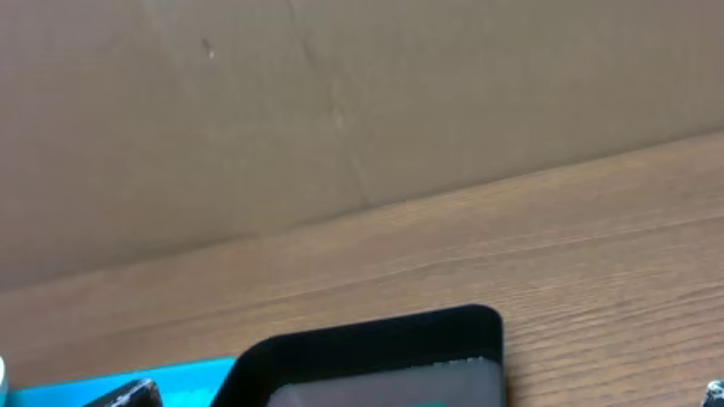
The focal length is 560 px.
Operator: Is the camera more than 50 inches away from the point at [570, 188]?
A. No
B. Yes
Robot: A. No
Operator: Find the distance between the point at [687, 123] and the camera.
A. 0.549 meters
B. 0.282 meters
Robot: A. 0.549 meters
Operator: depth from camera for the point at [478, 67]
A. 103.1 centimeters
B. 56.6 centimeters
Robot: B. 56.6 centimeters
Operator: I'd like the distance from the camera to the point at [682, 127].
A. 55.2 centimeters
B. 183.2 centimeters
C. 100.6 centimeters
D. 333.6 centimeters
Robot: A. 55.2 centimeters
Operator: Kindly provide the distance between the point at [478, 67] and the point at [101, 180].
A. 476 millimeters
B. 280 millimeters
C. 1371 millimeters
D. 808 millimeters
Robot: A. 476 millimeters
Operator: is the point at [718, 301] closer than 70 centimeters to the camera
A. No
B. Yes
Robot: B. Yes
